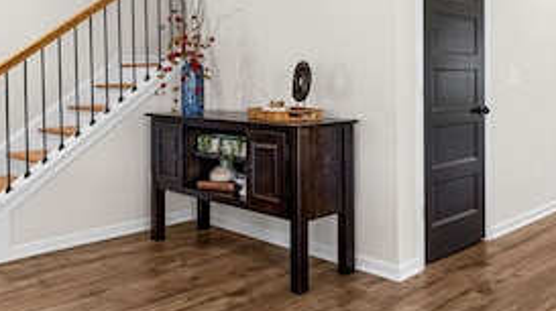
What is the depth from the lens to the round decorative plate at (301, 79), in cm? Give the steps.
Edge pixels: (303, 60), (301, 104)
Actual size across the line of sight ≈ 26.0 cm
Size in pixels = √((303 − 301)² + (104 − 60)²) = 44 px
Focal length ≈ 590 px
Depth = focal length × actual size ÷ size in pixels = 590 × 26.0 ÷ 44 = 348.6 cm
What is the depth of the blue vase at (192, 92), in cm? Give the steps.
Edge pixels: (192, 62), (192, 116)
Actual size across the line of sight ≈ 36.6 cm
Size in pixels = 116 − 62 = 54 px
Depth = focal length × actual size ÷ size in pixels = 590 × 36.6 ÷ 54 = 399.9 cm
